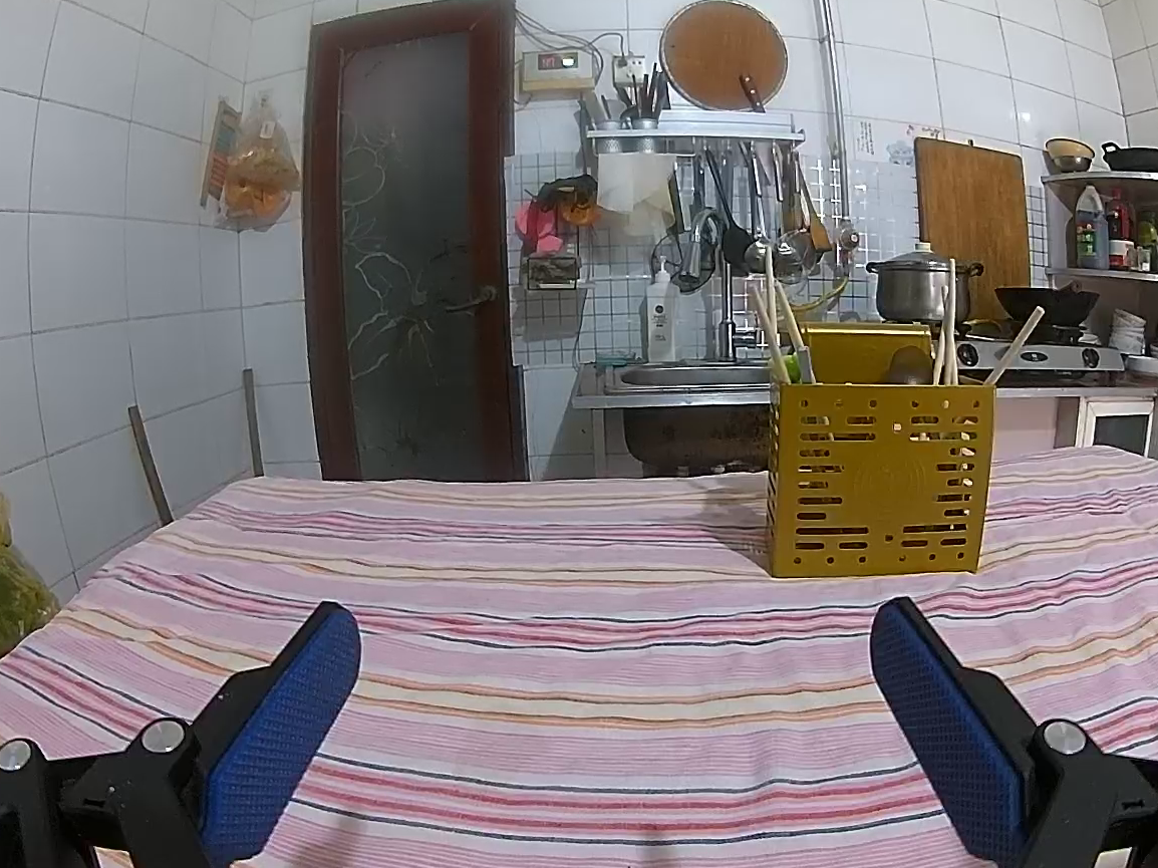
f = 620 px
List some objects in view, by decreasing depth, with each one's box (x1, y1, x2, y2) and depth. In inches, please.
white bottle: [645, 266, 677, 363], 64.5 in
wooden cutting board: [915, 138, 1031, 319], 63.7 in
wooden cutting board: [661, 0, 789, 110], 59.9 in
yellow plastic bag: [223, 94, 301, 228], 58.9 in
metal sink: [620, 362, 771, 389], 56.3 in
silver cooking pot: [866, 243, 984, 325], 51.8 in
black wok: [996, 284, 1099, 328], 50.3 in
gas stove: [957, 337, 1124, 385], 47.9 in
yellow metal utensil holder: [768, 383, 995, 577], 14.9 in

